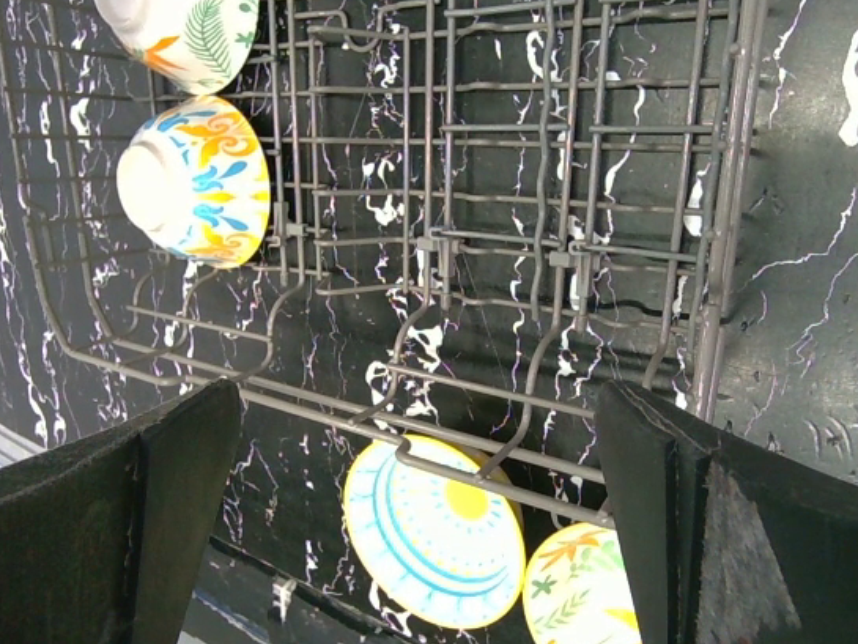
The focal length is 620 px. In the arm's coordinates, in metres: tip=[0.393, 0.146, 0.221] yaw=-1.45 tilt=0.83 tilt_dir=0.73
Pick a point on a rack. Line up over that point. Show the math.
Rack: at (561, 238)
Going straight down, the gripper lands at: (634, 275)
Offset right in the picture ≈ -0.038 m
Offset up in the picture ≈ 0.018 m
Picture right, in the arm's axes = (cos(yaw), sin(yaw)) = (cos(-1.45), sin(-1.45)) = (0.121, -0.993)
Picture up, in the arm's axes = (-sin(yaw), cos(yaw)) = (0.993, 0.121)
Move = offset right * picture right + offset up * picture up = -0.038 * (0.121, -0.993) + 0.018 * (0.993, 0.121) = (0.013, 0.040) m
New position = tip + move = (0.393, 0.146) + (0.013, 0.040) = (0.406, 0.186) m
Distance to move = sqrt(0.013^2 + 0.040^2) = 0.042 m
Lined up to begin with (within 0.02 m)? 0.042 >= 0.02, so no
